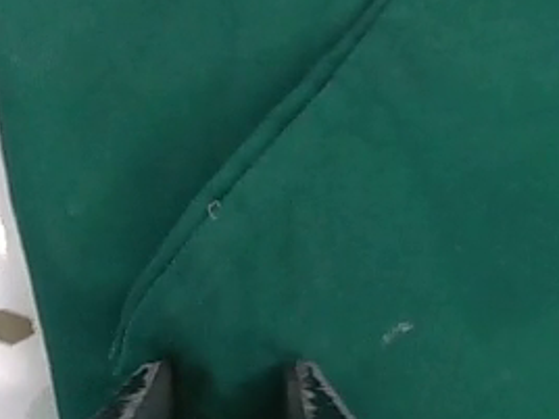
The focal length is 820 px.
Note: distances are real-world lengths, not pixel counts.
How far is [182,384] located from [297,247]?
0.04 m

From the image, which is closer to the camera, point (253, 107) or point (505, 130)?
point (253, 107)

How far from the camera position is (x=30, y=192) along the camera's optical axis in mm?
178

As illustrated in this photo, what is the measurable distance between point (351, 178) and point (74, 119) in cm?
6.8

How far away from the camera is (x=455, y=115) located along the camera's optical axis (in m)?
0.21

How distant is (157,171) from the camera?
18.6 centimetres

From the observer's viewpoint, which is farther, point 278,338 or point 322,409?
point 278,338

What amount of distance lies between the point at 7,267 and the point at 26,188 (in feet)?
0.06

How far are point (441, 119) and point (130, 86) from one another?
8.0 cm

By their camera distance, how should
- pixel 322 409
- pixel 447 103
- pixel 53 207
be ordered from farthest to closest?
pixel 447 103, pixel 53 207, pixel 322 409

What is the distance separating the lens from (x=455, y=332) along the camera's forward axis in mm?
208

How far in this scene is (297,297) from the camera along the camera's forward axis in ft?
0.64

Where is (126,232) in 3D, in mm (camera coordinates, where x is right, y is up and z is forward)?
(-34, -5, 182)

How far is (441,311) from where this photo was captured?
8.16 inches

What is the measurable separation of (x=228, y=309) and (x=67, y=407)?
42 mm

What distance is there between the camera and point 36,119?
17.9 cm

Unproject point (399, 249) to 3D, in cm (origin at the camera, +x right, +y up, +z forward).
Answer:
(3.0, -1.0, 20.4)

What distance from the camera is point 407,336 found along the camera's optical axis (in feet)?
0.67

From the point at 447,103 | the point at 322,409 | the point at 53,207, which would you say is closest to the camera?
the point at 322,409

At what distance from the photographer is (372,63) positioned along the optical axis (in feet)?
0.68

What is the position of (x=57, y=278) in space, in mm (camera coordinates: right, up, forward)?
(-49, -15, 177)

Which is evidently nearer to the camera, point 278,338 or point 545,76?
point 278,338

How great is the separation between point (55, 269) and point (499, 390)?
0.385 feet
